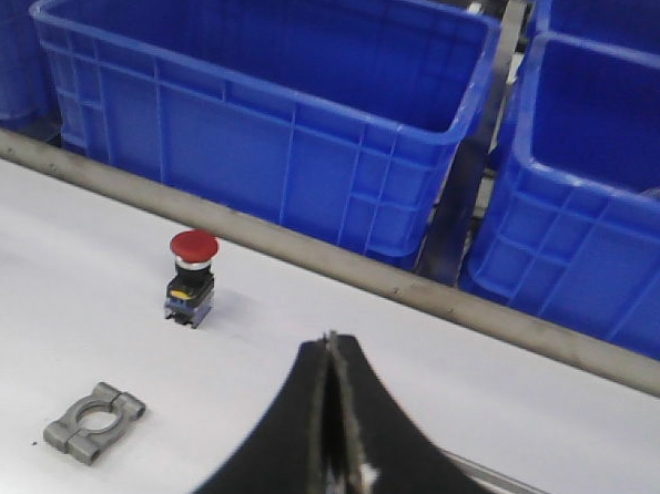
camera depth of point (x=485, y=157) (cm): 71.2
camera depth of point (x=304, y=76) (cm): 77.7
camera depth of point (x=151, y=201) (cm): 58.7
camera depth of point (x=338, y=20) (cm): 71.7
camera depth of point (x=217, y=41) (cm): 78.5
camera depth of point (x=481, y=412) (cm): 45.7
